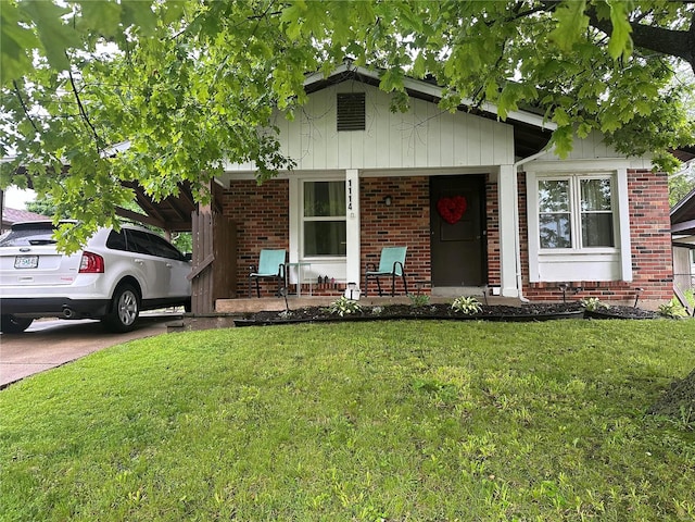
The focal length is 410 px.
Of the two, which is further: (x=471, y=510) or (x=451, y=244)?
(x=451, y=244)

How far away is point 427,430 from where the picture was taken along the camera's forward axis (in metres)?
2.52

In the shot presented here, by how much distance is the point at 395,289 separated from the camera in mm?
8078

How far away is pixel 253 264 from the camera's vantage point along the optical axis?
8094mm

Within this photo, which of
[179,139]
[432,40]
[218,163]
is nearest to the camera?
[432,40]

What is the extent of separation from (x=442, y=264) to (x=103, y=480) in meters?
6.99

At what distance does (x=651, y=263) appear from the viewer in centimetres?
729

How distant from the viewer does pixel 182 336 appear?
211 inches

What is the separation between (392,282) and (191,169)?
180 inches

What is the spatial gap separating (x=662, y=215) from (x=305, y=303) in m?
6.47

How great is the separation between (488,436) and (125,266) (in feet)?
18.7

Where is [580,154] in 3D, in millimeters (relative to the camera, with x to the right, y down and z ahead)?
(4088, -1858, 7219)

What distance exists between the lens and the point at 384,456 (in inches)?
89.4

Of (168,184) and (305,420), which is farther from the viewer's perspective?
(168,184)

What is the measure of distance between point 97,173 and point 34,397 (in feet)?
6.70

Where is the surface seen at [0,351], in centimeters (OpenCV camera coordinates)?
(-441, 115, 523)

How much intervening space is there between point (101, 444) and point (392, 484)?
1801 mm

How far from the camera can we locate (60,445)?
2.52 m

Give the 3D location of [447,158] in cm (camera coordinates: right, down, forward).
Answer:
(164, -168, 672)

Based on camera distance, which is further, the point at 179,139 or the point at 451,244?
the point at 451,244

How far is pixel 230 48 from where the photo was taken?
300 centimetres

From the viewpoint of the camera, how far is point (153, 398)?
3211mm

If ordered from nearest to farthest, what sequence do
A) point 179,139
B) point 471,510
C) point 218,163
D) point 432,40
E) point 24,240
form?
point 471,510
point 432,40
point 179,139
point 218,163
point 24,240
